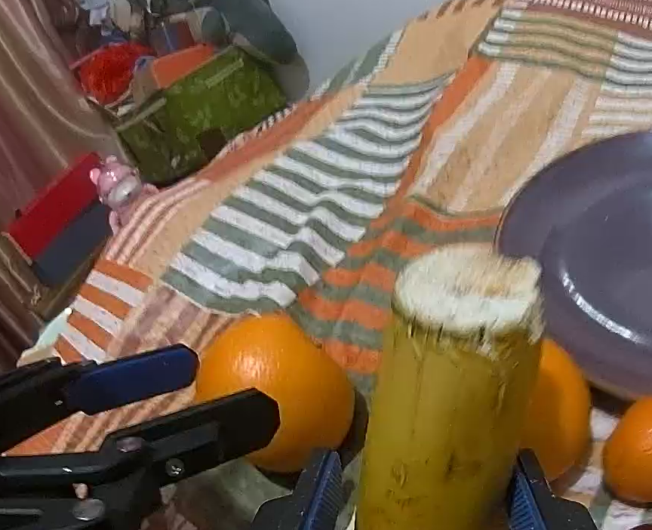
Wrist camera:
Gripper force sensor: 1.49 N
Question: Taking the upright yellow stalk at (444, 445) as the closer one, how much farther is the spot at (258, 73) in cm?
Answer: About 146.3 cm

Question: Report the depth value at the spot at (365, 73). Give it in cm.
Answer: About 48.8 cm

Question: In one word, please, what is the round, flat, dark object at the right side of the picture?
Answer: Plate

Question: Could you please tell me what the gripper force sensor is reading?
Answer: The gripper force sensor is reading 1.49 N.

Question: Which of the two, the spot at (92, 128) or the spot at (447, 50), is further from the camera?
Answer: The spot at (92, 128)

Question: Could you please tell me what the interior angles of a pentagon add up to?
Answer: 540 degrees

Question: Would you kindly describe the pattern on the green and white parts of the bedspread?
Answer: The green and white parts have a striped pattern.

Question: For this image, determine the depth of the spot at (609, 214). Give it in cm.
Answer: About 20.7 cm

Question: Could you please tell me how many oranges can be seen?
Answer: Three oranges

